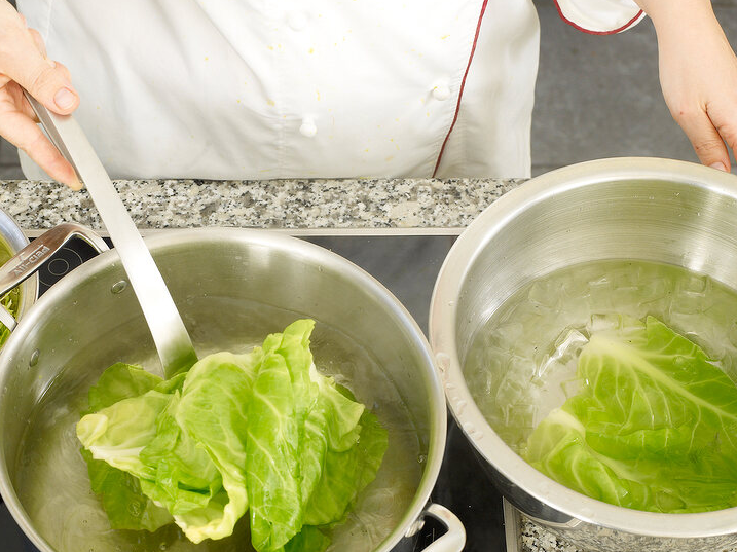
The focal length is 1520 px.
- How far off is the metal ladle from whoever took this picture? Report lengths in cm. Roughly is fine. Answer in JSON.
- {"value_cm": 92}
- Find the distance between the pot rim at x=199, y=237 and the camera. Report lengths in cm. Roughly is fine. Answer in JSON.
- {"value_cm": 97}
